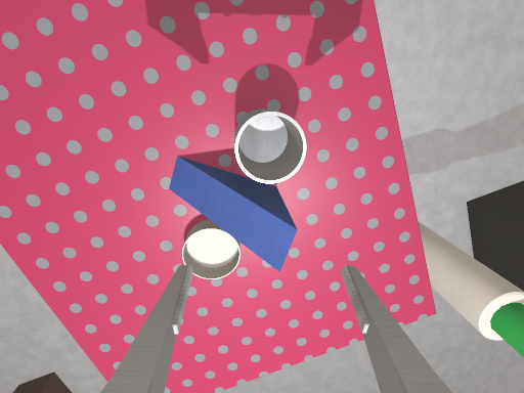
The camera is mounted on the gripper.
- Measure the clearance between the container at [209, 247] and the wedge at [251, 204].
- about 0.021 metres
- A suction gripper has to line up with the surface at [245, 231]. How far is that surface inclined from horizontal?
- about 46 degrees
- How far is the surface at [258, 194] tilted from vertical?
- about 0 degrees
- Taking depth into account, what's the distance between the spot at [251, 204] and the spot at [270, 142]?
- about 0.099 metres
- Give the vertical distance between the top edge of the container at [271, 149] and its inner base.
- about 0.080 metres
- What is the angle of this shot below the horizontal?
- about 71 degrees
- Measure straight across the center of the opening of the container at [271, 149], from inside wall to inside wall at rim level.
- about 0.058 metres
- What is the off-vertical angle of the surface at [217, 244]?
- about 90 degrees
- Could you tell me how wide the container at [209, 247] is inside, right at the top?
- about 0.067 metres
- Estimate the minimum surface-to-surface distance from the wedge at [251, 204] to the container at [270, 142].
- about 0.019 metres
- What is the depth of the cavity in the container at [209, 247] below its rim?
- about 0.024 metres
